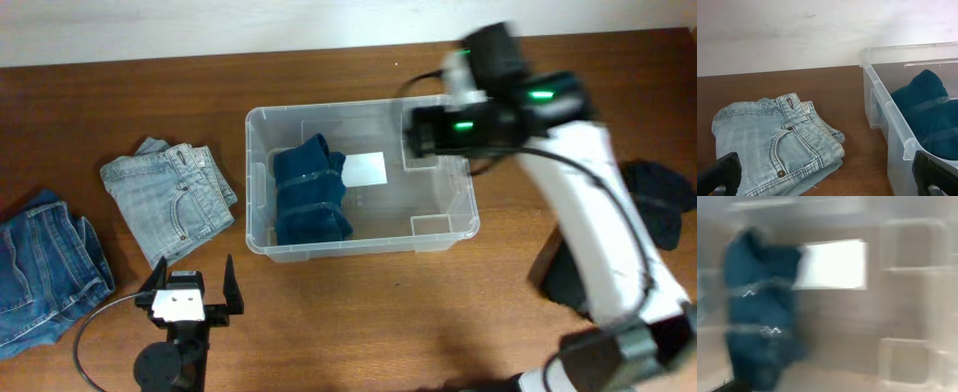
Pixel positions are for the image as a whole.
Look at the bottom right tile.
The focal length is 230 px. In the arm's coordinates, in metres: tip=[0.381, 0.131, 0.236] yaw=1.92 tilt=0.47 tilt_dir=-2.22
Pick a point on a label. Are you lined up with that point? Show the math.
Label: pixel (835, 265)
Spot straight below the gripper: (903, 323)
Offset right in the picture ≈ -0.106 m
Offset up in the picture ≈ 0.090 m
Picture right, in the arm's axes = (cos(yaw), sin(yaw)) = (cos(1.92), sin(1.92)) = (-0.342, 0.940)
Picture up, in the arm's axes = (-sin(yaw), cos(yaw)) = (-0.940, -0.342)
Move = offset right × picture right + offset up × picture up = -0.106 × (-0.342, 0.940) + 0.090 × (-0.940, -0.342) = (-0.048, -0.130) m
New position = tip + move = (0.381, 0.131) + (-0.048, -0.130) = (0.333, 0.001) m
Distance to move = √((-0.048)² + (-0.130)²) = 0.139 m
Lined up (within 0.02 m)? 0.139 ≥ 0.02, so no
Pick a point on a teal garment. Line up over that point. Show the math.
Teal garment: pixel (762, 327)
Spot straight below the gripper: (903, 323)
Offset right in the picture ≈ -0.196 m
Offset up in the picture ≈ -0.005 m
Picture right, in the arm's axes = (cos(yaw), sin(yaw)) = (cos(1.92), sin(1.92)) = (-0.342, 0.940)
Picture up, in the arm's axes = (-sin(yaw), cos(yaw)) = (-0.940, -0.342)
Move = offset right × picture right + offset up × picture up = -0.196 × (-0.342, 0.940) + (-0.005) × (-0.940, -0.342) = (0.072, -0.183) m
New position = tip + move = (0.381, 0.131) + (0.072, -0.183) = (0.453, -0.052) m
Distance to move = √(0.072² + (-0.183)²) = 0.197 m
Lined up before moving (within 0.02 m)? 0.197 ≥ 0.02, so no
